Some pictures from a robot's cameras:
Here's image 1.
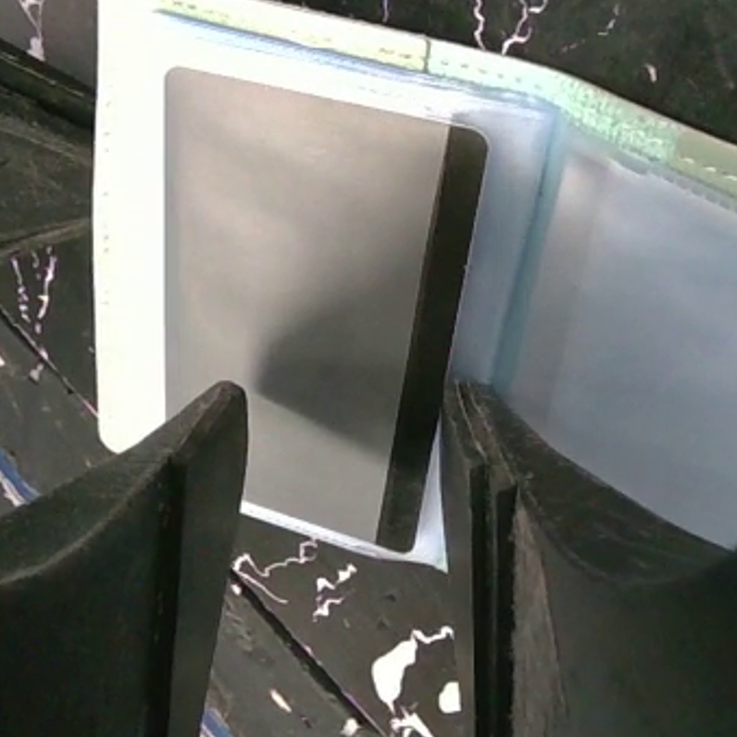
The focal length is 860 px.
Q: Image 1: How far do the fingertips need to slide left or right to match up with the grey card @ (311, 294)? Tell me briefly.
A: Roughly 5 millimeters to the left.
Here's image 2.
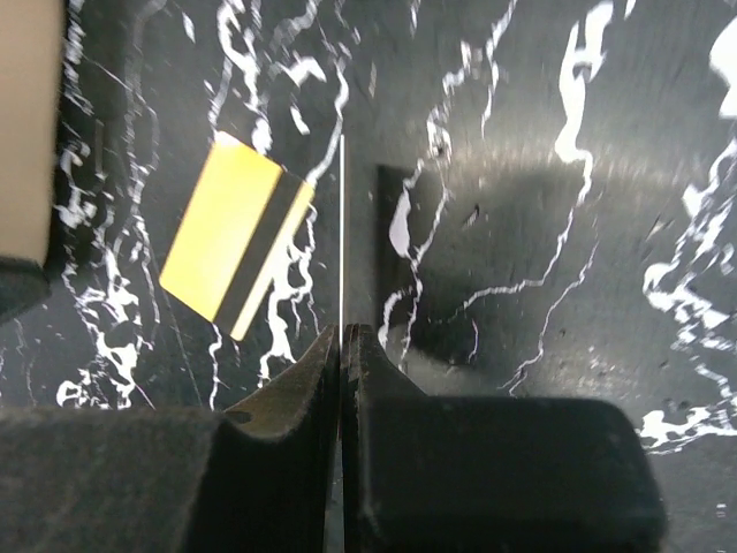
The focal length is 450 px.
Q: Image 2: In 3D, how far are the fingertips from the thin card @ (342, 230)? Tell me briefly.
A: 62 millimeters.
